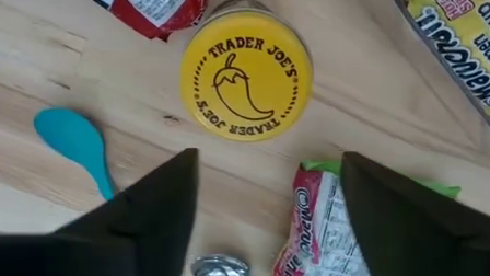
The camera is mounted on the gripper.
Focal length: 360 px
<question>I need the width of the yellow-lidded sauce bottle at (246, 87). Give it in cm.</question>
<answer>4.8 centimetres</answer>
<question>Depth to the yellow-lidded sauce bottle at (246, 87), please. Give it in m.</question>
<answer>0.126 metres</answer>
